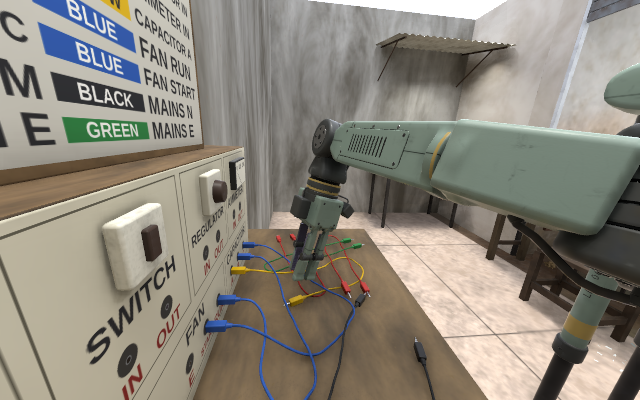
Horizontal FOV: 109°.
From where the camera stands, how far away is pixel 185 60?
37.0 centimetres

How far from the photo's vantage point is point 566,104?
6.807ft

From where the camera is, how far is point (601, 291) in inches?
5.62

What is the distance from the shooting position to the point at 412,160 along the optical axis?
0.735ft

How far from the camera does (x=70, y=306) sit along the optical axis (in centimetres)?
12.7

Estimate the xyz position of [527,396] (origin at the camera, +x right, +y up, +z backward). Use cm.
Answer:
(99.9, -94.6, -110.2)

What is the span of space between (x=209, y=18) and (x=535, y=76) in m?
2.960

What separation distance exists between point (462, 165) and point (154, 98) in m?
0.353

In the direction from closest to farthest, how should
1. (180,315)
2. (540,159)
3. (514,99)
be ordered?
(540,159), (180,315), (514,99)

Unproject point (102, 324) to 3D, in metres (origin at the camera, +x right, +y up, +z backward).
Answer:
(-0.141, -0.081, -0.148)

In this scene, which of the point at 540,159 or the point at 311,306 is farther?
the point at 311,306

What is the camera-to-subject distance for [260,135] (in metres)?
2.058

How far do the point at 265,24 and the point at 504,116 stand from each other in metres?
2.771

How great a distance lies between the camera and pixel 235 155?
483 mm

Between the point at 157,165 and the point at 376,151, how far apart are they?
0.240 meters

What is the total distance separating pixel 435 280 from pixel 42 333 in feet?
7.425

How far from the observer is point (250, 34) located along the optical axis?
153.5 cm

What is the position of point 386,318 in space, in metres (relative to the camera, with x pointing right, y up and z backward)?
(0.126, -0.224, -0.433)

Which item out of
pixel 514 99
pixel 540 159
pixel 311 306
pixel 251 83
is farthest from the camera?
pixel 514 99

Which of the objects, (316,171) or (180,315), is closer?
(180,315)

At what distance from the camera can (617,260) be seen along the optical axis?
0.381 feet

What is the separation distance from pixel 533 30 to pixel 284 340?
11.406 feet

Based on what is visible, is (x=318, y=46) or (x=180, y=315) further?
(x=318, y=46)
